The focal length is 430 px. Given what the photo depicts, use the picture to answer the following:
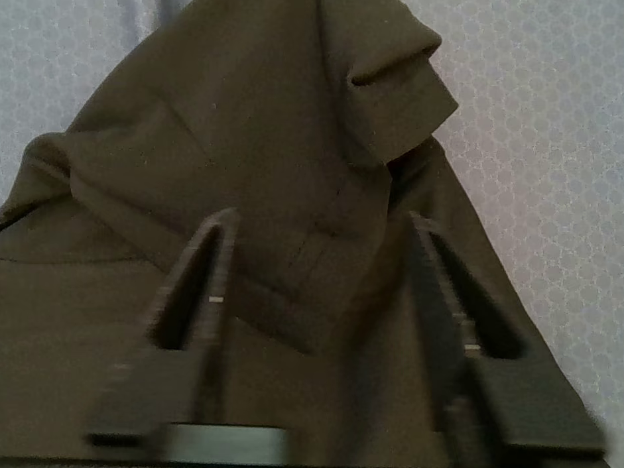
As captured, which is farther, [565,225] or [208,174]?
[565,225]

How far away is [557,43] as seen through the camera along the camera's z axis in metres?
0.197

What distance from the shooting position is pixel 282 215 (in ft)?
0.439

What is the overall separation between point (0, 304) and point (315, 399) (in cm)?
12.8

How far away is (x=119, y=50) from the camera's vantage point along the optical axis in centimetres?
18.1

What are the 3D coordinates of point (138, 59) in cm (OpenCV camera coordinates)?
(-5.6, -5.6, 13.4)

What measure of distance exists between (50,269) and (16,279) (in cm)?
1.4

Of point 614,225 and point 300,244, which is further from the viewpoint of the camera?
point 614,225

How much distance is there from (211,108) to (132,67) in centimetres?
3.0

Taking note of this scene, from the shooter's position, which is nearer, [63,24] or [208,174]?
[208,174]

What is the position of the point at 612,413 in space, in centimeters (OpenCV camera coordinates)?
(12.2, 7.3, 17.9)

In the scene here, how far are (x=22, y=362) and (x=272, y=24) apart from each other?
0.154 meters

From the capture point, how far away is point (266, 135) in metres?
0.133

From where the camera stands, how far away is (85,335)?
0.160m

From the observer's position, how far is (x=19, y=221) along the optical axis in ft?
0.539

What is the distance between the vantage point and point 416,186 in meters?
0.150

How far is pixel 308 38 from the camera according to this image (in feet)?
0.450

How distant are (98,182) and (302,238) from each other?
2.64 inches

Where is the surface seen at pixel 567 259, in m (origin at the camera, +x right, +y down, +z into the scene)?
(0.107, 0.011, 0.184)

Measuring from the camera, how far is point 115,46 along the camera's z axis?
0.181 meters

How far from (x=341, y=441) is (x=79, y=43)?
0.192 metres
